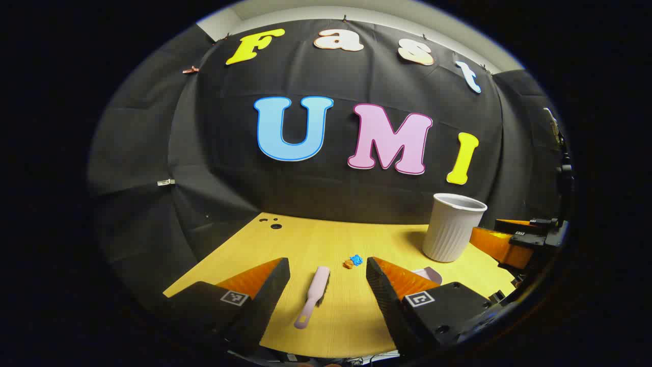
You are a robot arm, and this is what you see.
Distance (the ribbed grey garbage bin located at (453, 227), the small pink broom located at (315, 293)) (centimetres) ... 47.0
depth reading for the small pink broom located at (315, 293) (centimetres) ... 30.9
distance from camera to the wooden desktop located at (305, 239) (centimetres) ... 63.1
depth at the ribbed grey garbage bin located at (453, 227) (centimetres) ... 39.6
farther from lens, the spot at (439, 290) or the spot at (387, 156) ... spot at (387, 156)
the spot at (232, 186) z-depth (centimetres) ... 74.7
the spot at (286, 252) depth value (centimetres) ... 53.3
